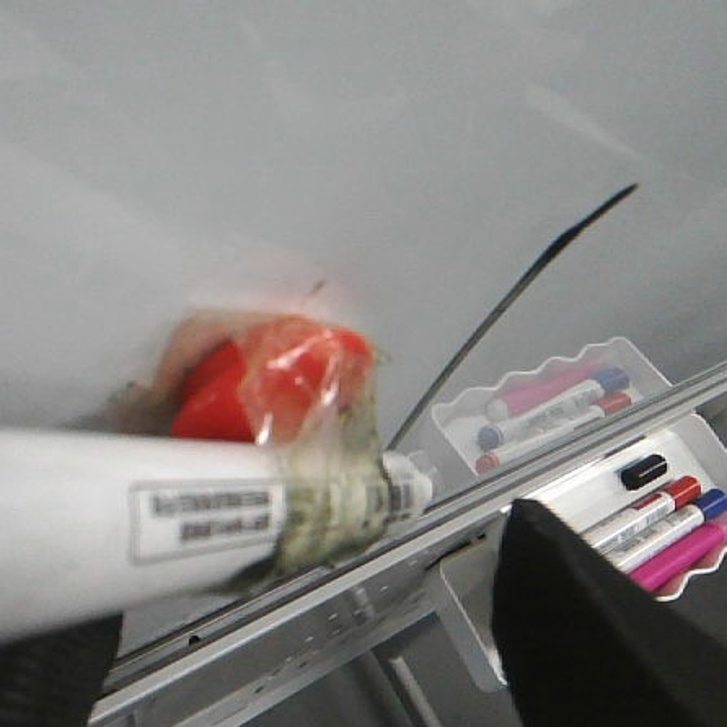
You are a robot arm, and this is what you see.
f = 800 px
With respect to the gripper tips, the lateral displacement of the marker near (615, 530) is 19 cm to the right.
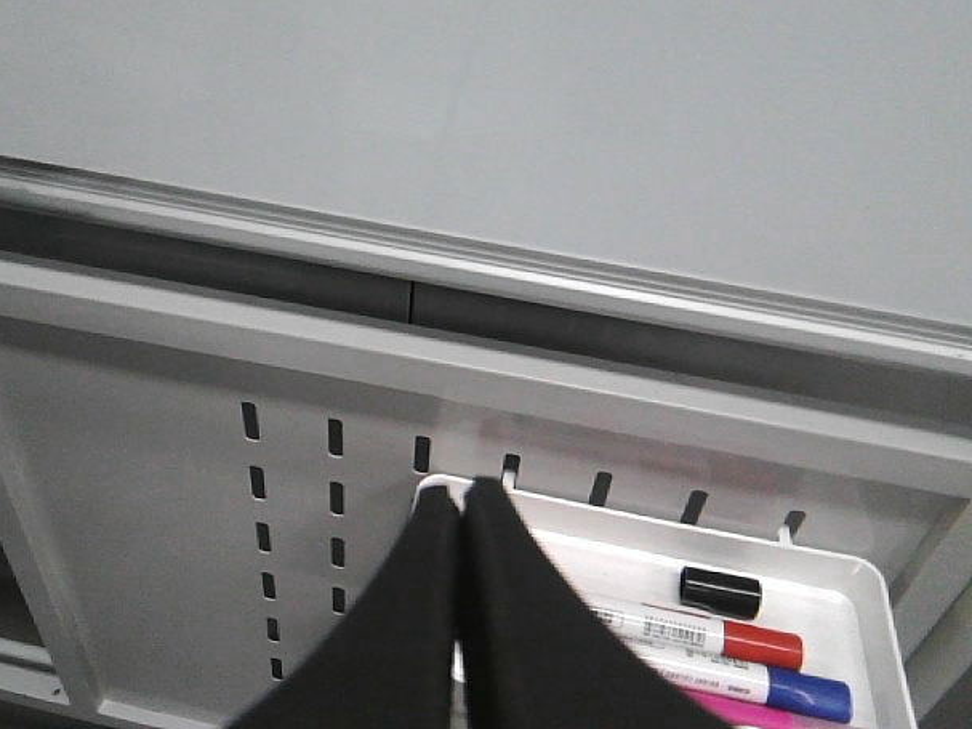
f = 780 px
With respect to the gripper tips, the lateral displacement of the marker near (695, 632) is 10 cm to the right.
